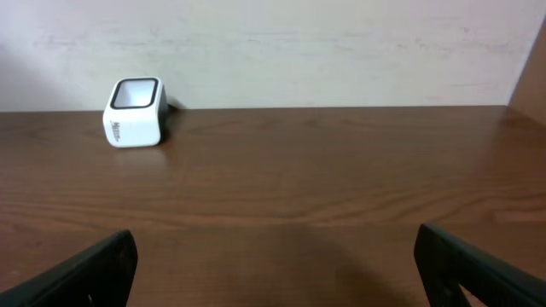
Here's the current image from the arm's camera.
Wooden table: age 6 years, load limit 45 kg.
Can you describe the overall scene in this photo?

A brown wooden surface stretches back to a pale wall, and it is mostly empty. A small white device with a dark-edged square on its top sits near the back left. Dark gripper fingers reach in from the two lower corners.

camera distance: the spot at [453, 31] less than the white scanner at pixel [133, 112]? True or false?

false

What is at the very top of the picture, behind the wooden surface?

A pale wall

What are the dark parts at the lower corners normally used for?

Gripping and picking up objects

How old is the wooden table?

6 years

